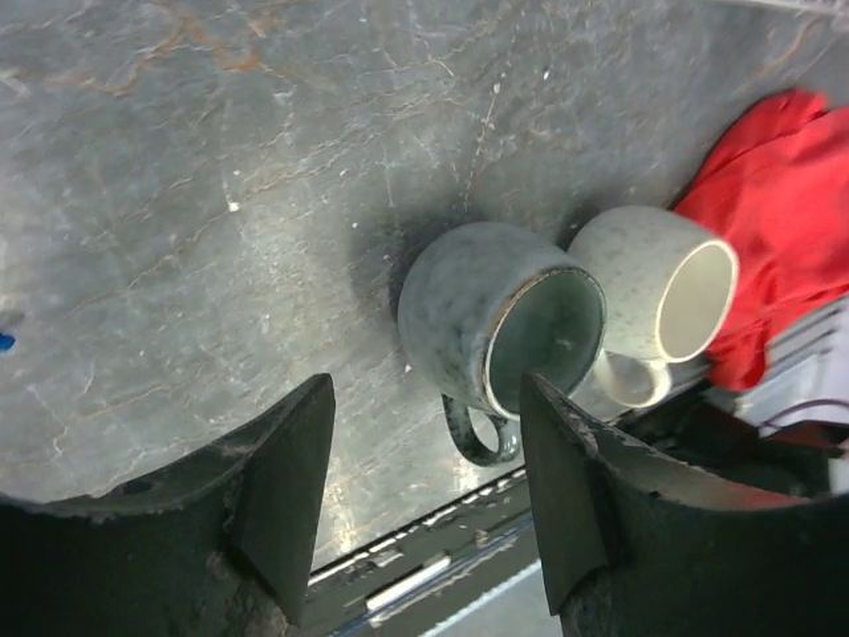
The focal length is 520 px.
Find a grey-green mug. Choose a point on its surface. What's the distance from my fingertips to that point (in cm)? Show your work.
Where the fingertips would meet: pixel (424, 384), depth: about 14.9 cm
Grey-green mug: pixel (496, 305), depth: about 22.4 cm
Ahead = object depth - fingertip depth = 22.4 - 14.9 = 7.5 cm
Right of the fingertips: about 3.0 cm
Down from the fingertips: about -2.4 cm
Distance = sqrt(ahead^2 + right^2 + down^2) = sqrt(7.5^2 + 3.0^2 + (-2.4)^2) = 8.4 cm
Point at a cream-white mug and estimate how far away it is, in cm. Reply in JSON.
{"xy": [665, 272], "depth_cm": 28.4}
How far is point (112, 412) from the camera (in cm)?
23.4
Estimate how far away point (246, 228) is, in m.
0.238
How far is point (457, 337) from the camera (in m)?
0.234
